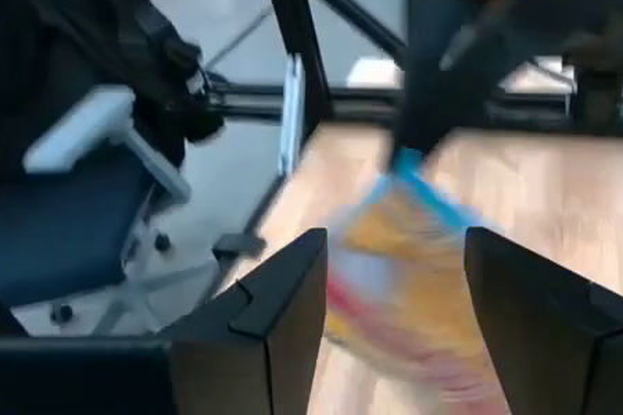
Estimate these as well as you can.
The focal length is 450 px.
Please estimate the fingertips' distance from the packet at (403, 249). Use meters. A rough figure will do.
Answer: Around 0.03 meters, I'd say.
